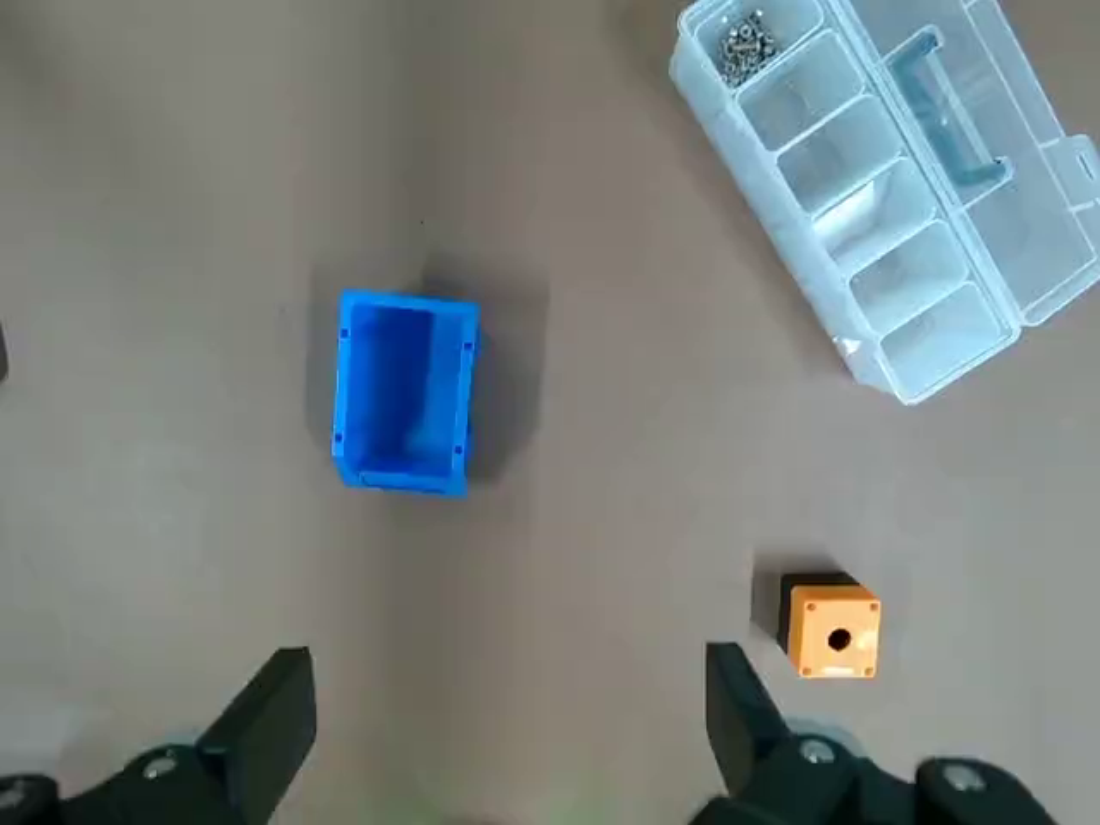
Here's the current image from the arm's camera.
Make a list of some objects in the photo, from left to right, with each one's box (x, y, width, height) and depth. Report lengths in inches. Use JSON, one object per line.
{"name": "blue plastic box", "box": [332, 290, 148, 207], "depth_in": 24.7}
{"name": "clear plastic organizer box", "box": [670, 0, 430, 404], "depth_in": 20.1}
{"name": "orange and black block", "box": [777, 572, 105, 107], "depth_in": 23.8}

